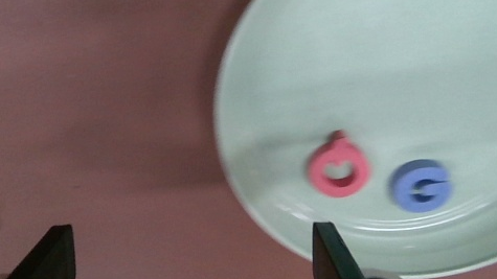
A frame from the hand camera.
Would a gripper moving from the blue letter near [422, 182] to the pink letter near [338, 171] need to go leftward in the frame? yes
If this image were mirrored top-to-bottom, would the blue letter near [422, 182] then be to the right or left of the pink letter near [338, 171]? right
